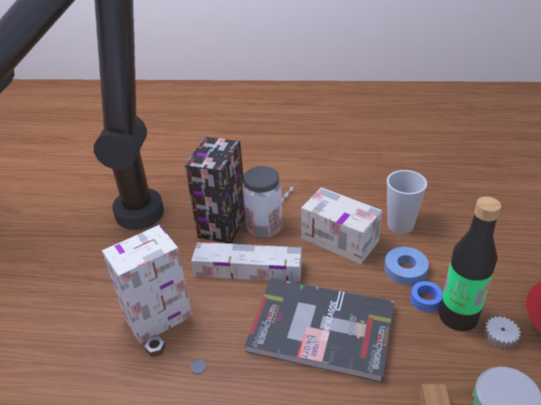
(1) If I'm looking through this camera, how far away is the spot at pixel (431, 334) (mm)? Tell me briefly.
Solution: The spot at pixel (431, 334) sits about 850 mm away.
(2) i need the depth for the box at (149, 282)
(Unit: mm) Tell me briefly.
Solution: That's 801 mm.
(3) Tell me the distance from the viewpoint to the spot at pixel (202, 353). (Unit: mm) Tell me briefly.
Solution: Close to 842 mm.
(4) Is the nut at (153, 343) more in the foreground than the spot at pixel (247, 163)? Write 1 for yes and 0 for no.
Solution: 1
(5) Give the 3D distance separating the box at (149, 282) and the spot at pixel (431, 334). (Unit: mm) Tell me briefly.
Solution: Just about 433 mm.
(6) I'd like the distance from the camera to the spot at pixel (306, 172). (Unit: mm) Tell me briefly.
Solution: Close to 1183 mm.
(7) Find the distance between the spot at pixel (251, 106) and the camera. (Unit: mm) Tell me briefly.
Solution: The camera is 1406 mm from the spot at pixel (251, 106).
